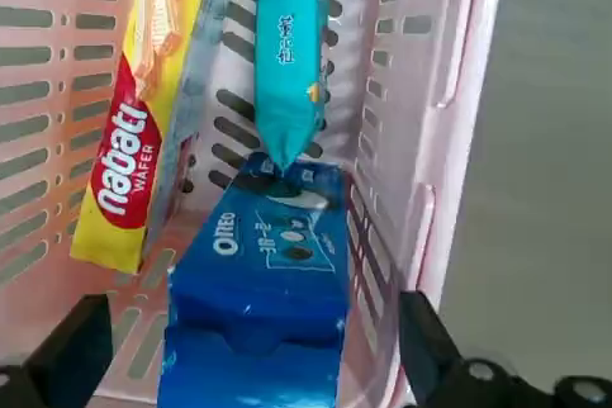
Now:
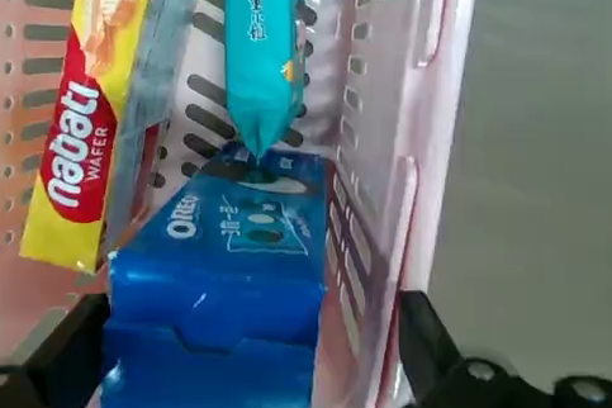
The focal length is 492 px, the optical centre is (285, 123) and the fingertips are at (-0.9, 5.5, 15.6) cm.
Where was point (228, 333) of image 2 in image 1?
[267, 338]
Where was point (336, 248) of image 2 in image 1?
[353, 255]
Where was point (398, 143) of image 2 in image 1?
[418, 172]
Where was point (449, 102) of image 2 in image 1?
[464, 142]
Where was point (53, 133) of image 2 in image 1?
[104, 149]
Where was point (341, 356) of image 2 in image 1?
[360, 354]
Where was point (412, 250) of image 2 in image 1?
[428, 265]
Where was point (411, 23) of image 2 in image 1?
[431, 66]
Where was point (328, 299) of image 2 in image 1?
[350, 307]
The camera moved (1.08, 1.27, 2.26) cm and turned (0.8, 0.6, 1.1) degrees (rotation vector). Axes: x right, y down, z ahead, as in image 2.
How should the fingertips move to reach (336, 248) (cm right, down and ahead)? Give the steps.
Same point in image 1: (353, 255)
Lens distortion: small
Corrected for the turn = (353, 255) rotated by (-0.8, -0.6, -1.1) degrees = (351, 261)
Parallax in x = 351 - 336 = 15 px
Pixels from centre = 351 - 285 = 66 px
Depth = (focal length · move right - pixels from centre · move ahead) / parallax = (492 · 1.08 - 66 · 2.26) / 15 = (531.36 - 149.16) / 15 = 382.2 / 15 = 25.5 cm
Right of the camera = (x - centre x) · depth / focal length = (336 - 285) · 25.5 / 492 = 2.6 cm
Down from the camera = (y - centre y) · depth / focal length = (248 - 123) · 25.5 / 492 = 6.5 cm
Offset = (right, down, depth) - fingertips = (2.6, 6.5, 25.5) - (-0.9, 5.5, 15.6) = (3.5, 1.0, 9.9) cm
Between the fingers? no
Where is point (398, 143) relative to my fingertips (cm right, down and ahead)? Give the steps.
Same point in image 1: (418, 172)
Lens distortion: small
Corrected for the turn = (418, 172) rotated by (-0.8, -0.6, -1.1) degrees = (414, 176)
Parallax in y = 176 - 143 = 33 px
Pixels from centre = 176 - 123 = 53 px
Depth = (focal length · move down - pixels from centre · move ahead) / parallax = (492 · 1.27 - 53 · 2.26) / 33 = (624.84 - 119.78) / 33 = 505.06 / 33 = 15.3 cm
Right of the camera = (x - centre x) · depth / focal length = (398 - 285) · 15.3 / 492 = 3.5 cm
Down from the camera = (y - centre y) · depth / focal length = (143 - 123) · 15.3 / 492 = 0.6 cm
Offset = (right, down, depth) - fingertips = (3.5, 0.6, 15.3) - (-0.9, 5.5, 15.6) = (4.4, -4.9, -0.3) cm
Between the fingers? no
